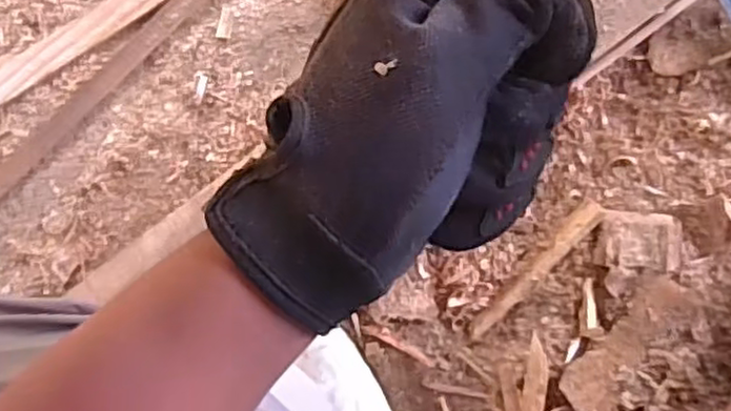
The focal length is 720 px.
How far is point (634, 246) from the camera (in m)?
0.643
